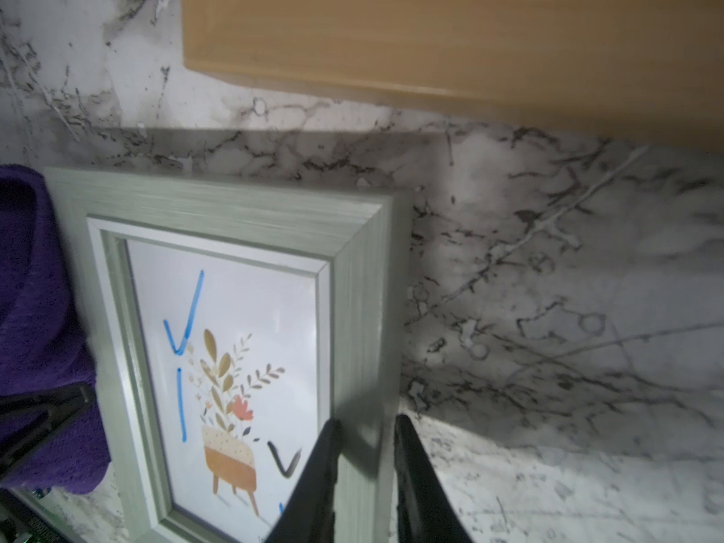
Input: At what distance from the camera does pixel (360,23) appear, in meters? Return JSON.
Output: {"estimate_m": 0.069}
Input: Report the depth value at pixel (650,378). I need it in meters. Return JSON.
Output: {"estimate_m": 0.073}
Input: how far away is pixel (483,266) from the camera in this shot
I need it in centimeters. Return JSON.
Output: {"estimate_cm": 8.2}
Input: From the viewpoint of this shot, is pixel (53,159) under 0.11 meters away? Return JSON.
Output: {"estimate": false}
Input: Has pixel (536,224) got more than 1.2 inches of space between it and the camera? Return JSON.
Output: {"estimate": true}
